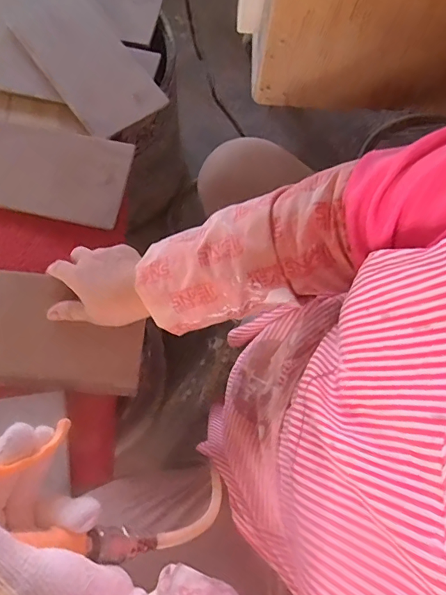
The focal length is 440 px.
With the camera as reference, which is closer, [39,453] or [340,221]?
[39,453]

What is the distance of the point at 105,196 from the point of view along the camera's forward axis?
59.1cm

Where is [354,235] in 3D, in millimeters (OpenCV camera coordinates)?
(101, -49, 347)

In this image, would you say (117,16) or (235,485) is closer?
(235,485)

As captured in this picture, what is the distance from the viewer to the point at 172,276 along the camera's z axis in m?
0.422

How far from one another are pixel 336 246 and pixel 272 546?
0.289m

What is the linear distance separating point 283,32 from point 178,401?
66.4 centimetres

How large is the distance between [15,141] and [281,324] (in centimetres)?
45.9

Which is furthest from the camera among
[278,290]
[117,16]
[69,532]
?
[117,16]

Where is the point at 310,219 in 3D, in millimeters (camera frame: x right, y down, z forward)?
(70, -64, 360)

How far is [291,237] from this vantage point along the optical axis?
375mm

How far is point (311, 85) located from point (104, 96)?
300 millimetres

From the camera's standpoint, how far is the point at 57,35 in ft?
2.098

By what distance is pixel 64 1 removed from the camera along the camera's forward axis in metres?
0.643

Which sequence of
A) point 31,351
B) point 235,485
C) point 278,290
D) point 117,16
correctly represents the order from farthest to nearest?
1. point 117,16
2. point 31,351
3. point 235,485
4. point 278,290

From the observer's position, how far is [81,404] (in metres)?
0.521

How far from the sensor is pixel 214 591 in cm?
30.8

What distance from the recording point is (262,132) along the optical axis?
1.113 m

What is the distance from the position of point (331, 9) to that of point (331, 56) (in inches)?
3.00

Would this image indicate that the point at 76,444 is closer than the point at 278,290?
No

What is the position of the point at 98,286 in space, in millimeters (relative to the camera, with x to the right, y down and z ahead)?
(-139, -12, 481)

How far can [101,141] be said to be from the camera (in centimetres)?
58.1

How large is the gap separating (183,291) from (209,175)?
24.6 cm
